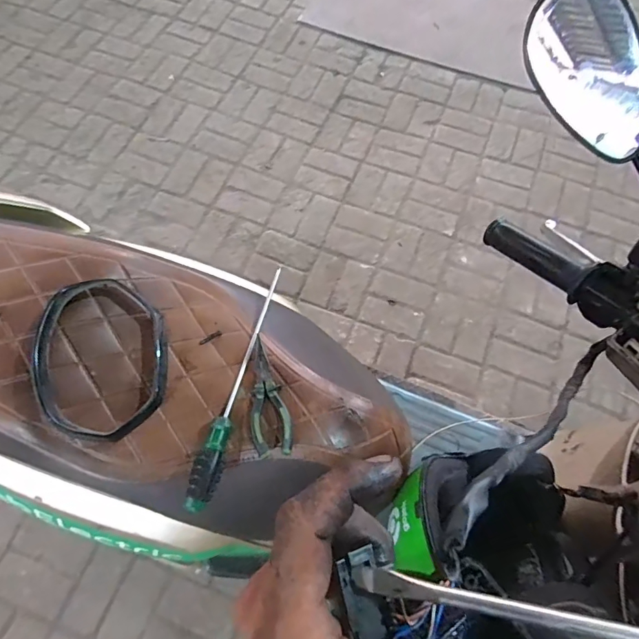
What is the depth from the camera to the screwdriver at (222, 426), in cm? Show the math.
Edge pixels: (278, 267), (208, 502)
True size across the view ≈ 32.4 cm
Apparent size = √((278 - 208)² + (502 - 267)²) = 245 px
Focal length ≈ 440 px
Depth = focal length · true size / apparent size = 440 · 32.4 / 245 = 58.2 cm
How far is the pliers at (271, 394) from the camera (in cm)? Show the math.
Edge pixels: (258, 338), (266, 456)
True size across the view ≈ 14.9 cm
Apparent size = √((266 - 258)² + (456 - 338)²) = 118 px
Depth = focal length · true size / apparent size = 440 · 14.9 / 118 = 55.6 cm
